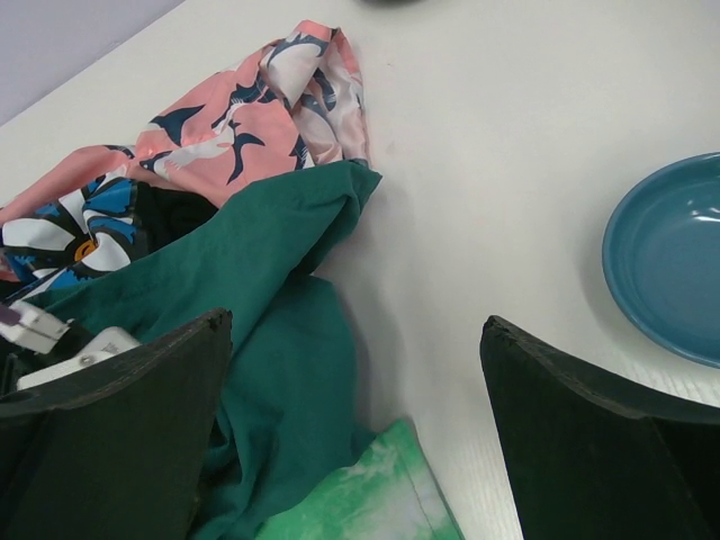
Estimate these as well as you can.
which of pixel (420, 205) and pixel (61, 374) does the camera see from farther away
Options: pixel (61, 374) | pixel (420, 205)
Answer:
pixel (420, 205)
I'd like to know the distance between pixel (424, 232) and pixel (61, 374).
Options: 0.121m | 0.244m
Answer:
0.244m
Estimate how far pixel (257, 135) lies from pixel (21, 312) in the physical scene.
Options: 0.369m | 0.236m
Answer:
0.236m
